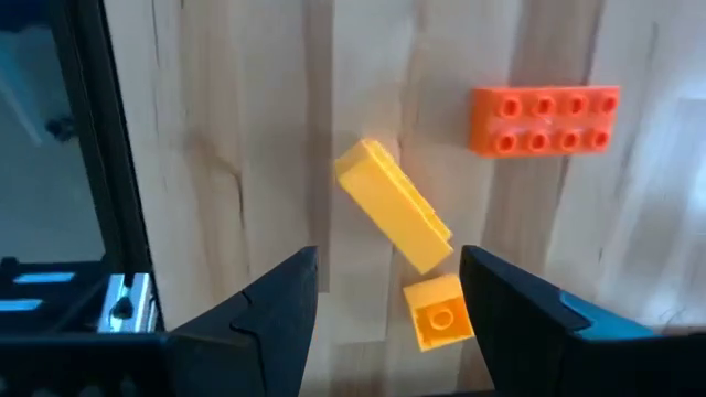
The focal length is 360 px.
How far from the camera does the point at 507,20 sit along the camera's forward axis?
168 mm

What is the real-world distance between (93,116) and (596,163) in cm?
26.0

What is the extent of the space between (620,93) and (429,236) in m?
0.129

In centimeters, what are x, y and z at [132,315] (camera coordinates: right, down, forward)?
(-11.9, 6.1, 18.6)

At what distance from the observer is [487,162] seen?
0.633 ft

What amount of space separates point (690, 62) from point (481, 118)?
0.394ft

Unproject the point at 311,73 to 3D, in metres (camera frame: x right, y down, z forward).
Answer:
(-0.022, -0.059, 0.166)

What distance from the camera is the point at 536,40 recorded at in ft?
0.566

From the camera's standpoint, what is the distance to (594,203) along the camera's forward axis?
211 mm

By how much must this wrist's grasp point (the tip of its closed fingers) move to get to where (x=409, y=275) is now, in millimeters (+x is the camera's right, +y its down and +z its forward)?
(20, 27, 104)

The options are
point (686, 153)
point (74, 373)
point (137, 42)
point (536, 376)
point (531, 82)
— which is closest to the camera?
point (74, 373)

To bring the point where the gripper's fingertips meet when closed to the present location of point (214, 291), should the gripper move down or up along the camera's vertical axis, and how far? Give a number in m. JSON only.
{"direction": "down", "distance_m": 0.034}

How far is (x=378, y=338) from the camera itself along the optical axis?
0.228 metres

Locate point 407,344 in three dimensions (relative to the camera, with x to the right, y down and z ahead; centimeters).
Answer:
(3.2, 9.5, 23.3)

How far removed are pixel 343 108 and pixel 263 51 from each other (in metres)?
0.044

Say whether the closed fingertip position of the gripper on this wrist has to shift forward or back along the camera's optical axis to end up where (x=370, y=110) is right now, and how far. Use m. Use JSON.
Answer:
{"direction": "forward", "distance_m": 0.066}

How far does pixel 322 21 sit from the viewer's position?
0.521 ft

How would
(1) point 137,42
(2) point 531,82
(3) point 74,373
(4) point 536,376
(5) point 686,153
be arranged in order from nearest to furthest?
(3) point 74,373 < (4) point 536,376 < (1) point 137,42 < (2) point 531,82 < (5) point 686,153

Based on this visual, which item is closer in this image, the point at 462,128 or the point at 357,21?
the point at 357,21

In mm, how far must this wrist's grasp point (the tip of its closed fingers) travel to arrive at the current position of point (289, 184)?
92

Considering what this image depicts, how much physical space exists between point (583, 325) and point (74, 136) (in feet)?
0.673

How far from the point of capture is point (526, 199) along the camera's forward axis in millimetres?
204

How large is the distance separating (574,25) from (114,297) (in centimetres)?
27.3

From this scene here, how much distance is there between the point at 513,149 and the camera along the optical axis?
16.8cm

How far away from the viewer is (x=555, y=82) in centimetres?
18.1

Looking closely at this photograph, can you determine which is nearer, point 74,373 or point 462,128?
point 74,373

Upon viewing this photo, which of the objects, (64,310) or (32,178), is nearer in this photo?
(32,178)
